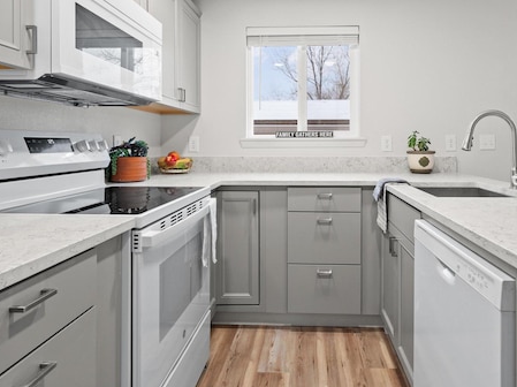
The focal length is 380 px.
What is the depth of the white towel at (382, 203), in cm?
209.0
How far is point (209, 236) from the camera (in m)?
1.860
